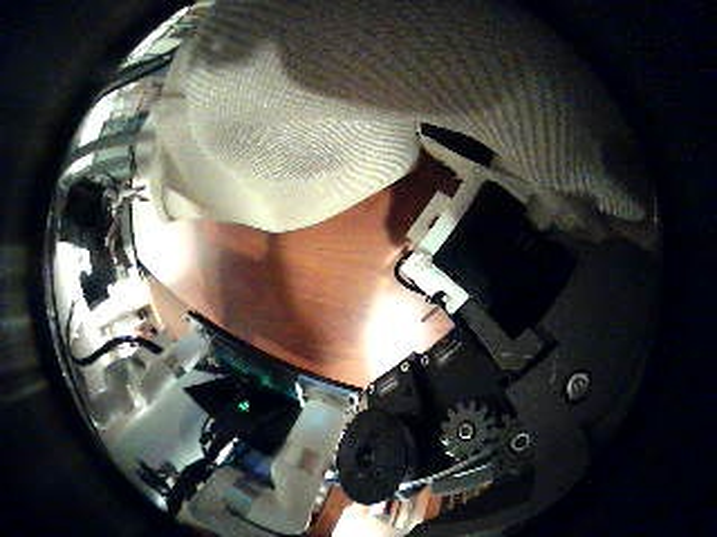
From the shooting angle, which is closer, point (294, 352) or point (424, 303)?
point (424, 303)

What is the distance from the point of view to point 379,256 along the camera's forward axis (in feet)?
0.432

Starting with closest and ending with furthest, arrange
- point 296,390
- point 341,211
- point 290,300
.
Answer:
1. point 341,211
2. point 290,300
3. point 296,390

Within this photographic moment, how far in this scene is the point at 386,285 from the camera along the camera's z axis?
0.452ft

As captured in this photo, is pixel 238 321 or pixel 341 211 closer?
pixel 341 211

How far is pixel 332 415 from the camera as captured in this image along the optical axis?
27.0 centimetres

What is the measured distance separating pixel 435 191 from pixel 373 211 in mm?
48

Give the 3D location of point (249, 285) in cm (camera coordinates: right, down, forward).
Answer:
(-12.4, 2.5, 18.4)

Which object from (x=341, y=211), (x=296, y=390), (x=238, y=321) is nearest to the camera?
(x=341, y=211)

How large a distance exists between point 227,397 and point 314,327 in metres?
0.550

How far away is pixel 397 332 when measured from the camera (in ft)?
0.487

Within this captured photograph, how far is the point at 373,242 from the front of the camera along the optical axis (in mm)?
130

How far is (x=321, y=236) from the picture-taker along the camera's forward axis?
0.140m

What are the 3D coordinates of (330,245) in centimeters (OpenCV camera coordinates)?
(-1.8, -1.6, 14.0)

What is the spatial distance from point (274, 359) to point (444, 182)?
428mm

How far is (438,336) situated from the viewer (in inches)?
5.46

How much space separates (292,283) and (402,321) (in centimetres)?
11.1

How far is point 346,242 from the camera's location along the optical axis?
0.446ft

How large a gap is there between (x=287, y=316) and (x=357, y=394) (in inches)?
8.98

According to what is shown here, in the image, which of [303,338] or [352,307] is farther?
[303,338]

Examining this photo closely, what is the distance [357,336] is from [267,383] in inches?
15.77

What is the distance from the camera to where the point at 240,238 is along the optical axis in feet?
0.546

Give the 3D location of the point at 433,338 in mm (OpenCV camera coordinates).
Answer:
(75, 70, 140)
